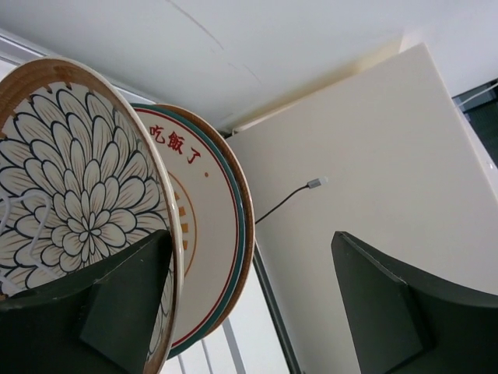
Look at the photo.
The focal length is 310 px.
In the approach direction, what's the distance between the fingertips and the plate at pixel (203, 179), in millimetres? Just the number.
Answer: 75
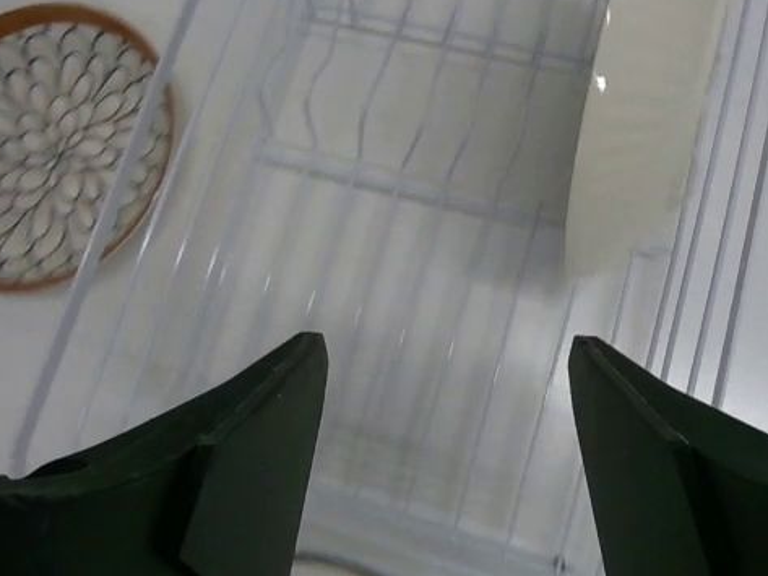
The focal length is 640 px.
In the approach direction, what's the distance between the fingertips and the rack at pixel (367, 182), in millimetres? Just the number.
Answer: 235
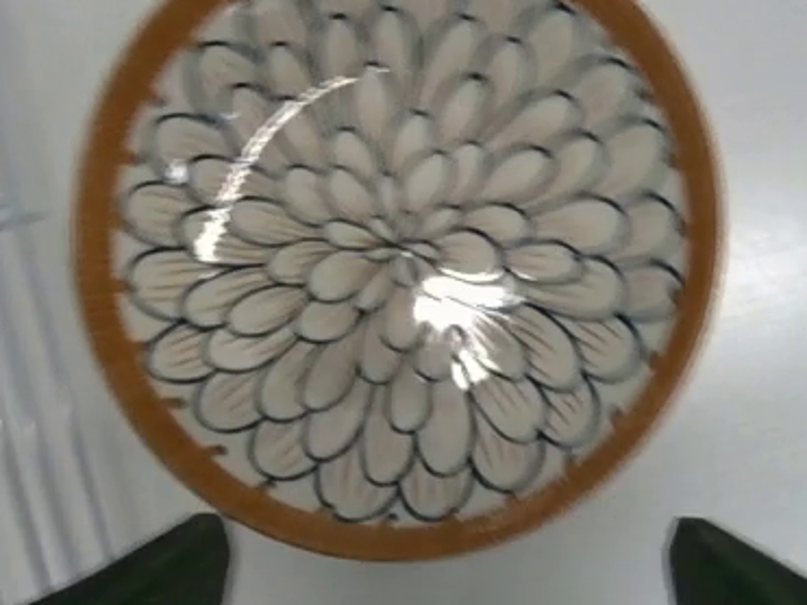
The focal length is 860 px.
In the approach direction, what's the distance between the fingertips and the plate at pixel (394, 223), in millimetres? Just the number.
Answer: 163
